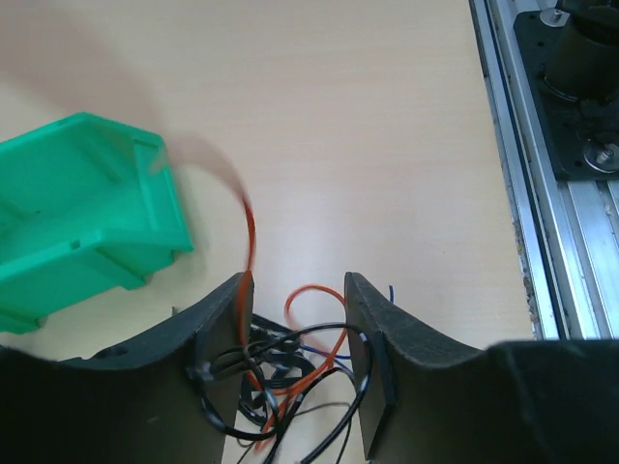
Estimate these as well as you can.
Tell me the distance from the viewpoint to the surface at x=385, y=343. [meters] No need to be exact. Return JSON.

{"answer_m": 0.08}

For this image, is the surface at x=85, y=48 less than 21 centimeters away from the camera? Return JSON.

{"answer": false}

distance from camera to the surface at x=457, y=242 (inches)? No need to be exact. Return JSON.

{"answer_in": 11}

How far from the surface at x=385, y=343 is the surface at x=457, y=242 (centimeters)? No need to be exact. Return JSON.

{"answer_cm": 23}

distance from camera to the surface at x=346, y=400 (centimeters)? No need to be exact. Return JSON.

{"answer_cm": 25}

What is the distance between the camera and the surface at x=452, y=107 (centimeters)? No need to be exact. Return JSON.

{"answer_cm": 35}

